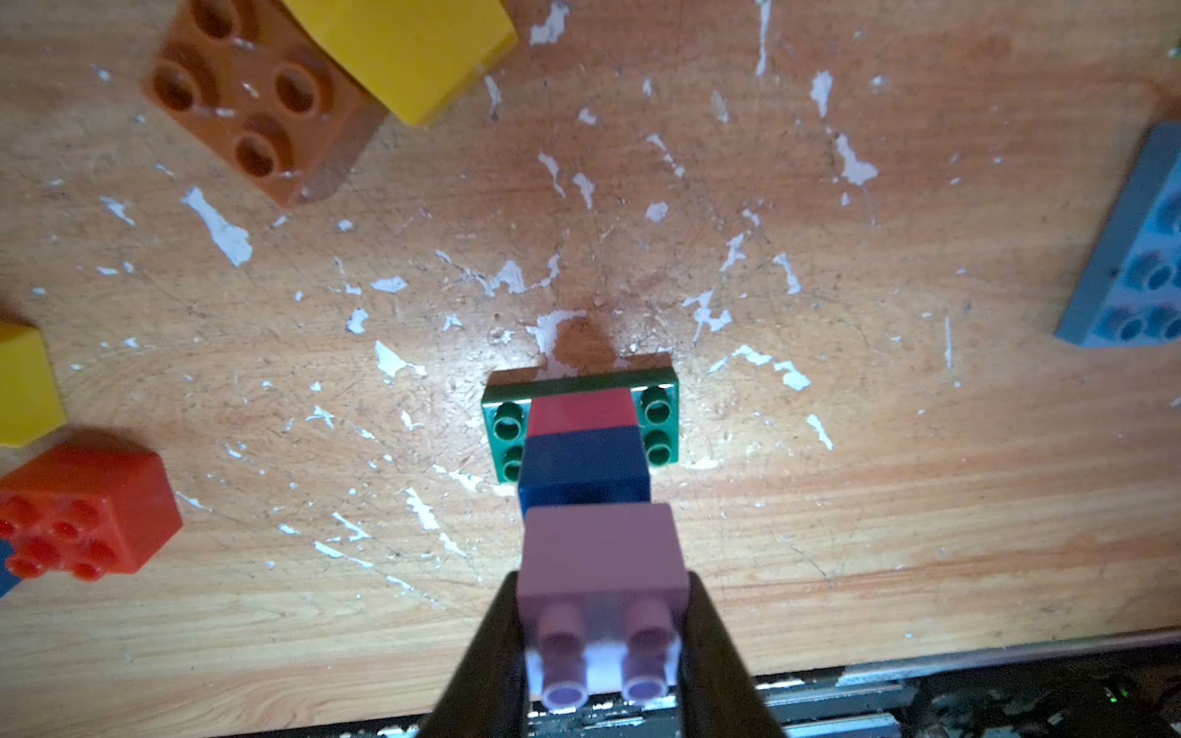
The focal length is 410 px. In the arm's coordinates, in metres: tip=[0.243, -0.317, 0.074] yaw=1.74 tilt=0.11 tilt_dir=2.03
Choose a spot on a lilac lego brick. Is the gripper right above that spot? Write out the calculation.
Lilac lego brick: pixel (604, 577)
Where the gripper would land: (596, 590)
Error right in the picture: about 0.001 m
Error up in the picture: about 0.021 m
Picture right, in the arm's axes = (cos(yaw), sin(yaw)) = (cos(1.74), sin(1.74)) = (-0.168, 0.986)
Picture up, in the arm's axes = (-sin(yaw), cos(yaw)) = (-0.986, -0.168)
Move = error right * picture right + error up * picture up = 0.001 * (-0.168, 0.986) + 0.021 * (-0.986, -0.168) = (-0.021, -0.003) m
Target = tip + move = (0.243, -0.317) + (-0.021, -0.003) = (0.222, -0.320) m
Distance to move = sqrt((-0.021)^2 + (-0.003)^2) = 0.021 m
Lined up (within 0.02 m)? 0.021 >= 0.02, so no
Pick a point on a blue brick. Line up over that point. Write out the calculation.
Blue brick: pixel (584, 467)
Where the gripper would land: (596, 590)
Error right in the picture: about 0.000 m
Error up in the picture: about 0.021 m
Picture right, in the arm's axes = (cos(yaw), sin(yaw)) = (cos(1.74), sin(1.74)) = (-0.168, 0.986)
Picture up, in the arm's axes = (-sin(yaw), cos(yaw)) = (-0.986, -0.168)
Move = error right * picture right + error up * picture up = 0.000 * (-0.168, 0.986) + 0.021 * (-0.986, -0.168) = (-0.021, -0.004) m
Target = tip + move = (0.243, -0.317) + (-0.021, -0.004) = (0.222, -0.321) m
Distance to move = sqrt((-0.021)^2 + (-0.004)^2) = 0.021 m
Already lined up (within 0.02 m)? 0.021 >= 0.02, so no
